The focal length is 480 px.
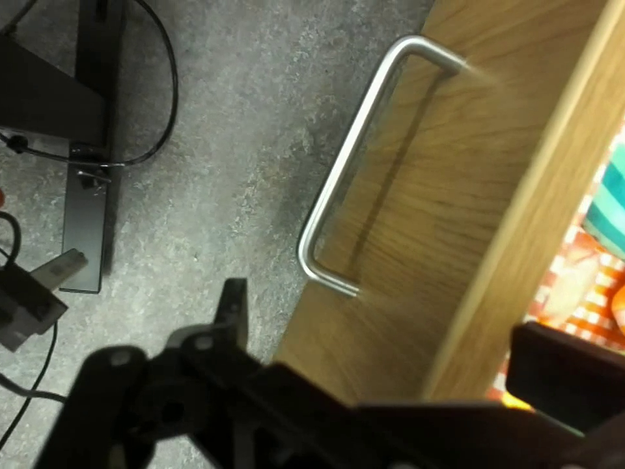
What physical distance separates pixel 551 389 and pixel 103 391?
0.117 m

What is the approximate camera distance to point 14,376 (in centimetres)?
89.9

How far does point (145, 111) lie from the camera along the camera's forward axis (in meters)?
0.888

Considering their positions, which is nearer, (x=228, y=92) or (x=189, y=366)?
(x=189, y=366)

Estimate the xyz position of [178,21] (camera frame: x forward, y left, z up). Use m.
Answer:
(0.879, 0.252, 0.399)

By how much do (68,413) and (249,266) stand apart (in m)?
0.885

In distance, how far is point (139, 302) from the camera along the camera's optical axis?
932mm

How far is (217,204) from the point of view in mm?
941

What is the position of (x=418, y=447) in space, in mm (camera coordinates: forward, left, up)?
(87, -19, -38)

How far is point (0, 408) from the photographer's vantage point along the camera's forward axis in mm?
902

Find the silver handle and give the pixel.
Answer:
(339, 169)

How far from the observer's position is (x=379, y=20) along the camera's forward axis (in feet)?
3.158

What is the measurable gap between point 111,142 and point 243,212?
28.0 centimetres

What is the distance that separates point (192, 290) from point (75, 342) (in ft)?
0.820

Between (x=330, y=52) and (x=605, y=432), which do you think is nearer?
(x=605, y=432)

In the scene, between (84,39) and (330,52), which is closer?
(84,39)

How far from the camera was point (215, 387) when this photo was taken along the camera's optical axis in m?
0.099

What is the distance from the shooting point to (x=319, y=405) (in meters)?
0.088
